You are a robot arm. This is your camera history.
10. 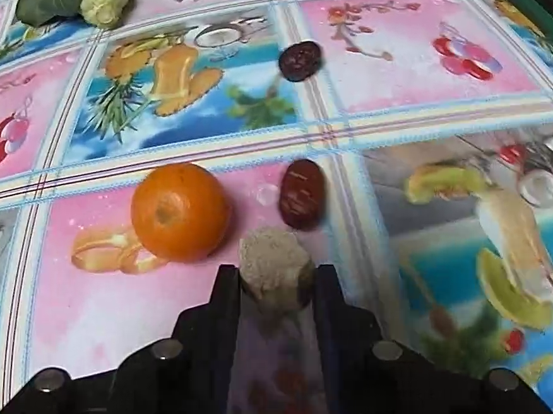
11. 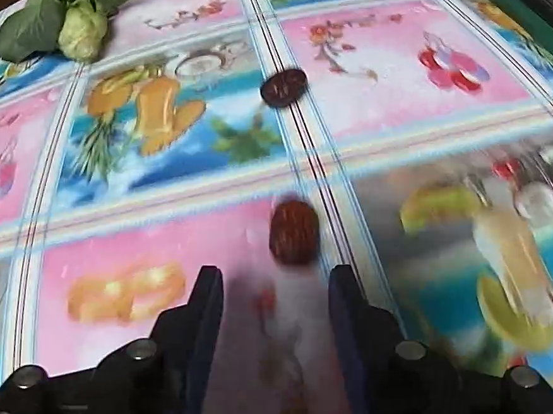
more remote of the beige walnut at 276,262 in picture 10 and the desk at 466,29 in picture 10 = The desk.
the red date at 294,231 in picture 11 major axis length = 2.5 centimetres.
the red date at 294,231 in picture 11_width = 1.8 centimetres.
